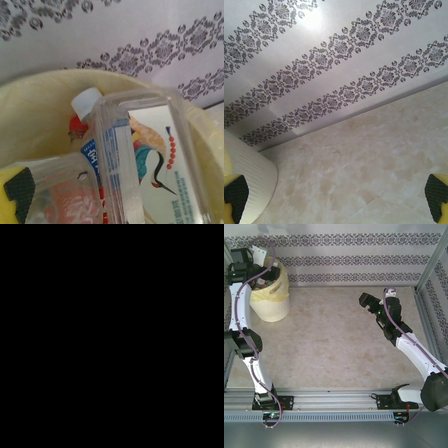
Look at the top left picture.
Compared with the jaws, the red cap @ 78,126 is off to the left.
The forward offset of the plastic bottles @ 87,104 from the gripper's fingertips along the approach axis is 11 centimetres.
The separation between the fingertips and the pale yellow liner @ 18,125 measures 19 centimetres.
